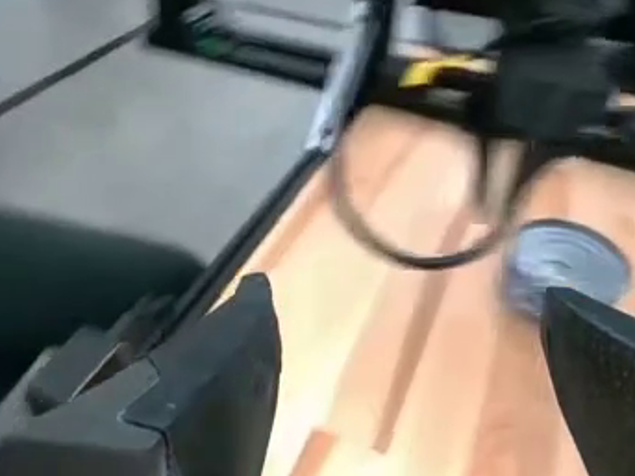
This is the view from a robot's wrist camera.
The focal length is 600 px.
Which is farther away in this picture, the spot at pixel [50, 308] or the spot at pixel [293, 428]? The spot at pixel [50, 308]
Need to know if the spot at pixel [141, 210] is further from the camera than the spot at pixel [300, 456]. Yes
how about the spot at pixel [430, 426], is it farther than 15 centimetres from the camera Yes
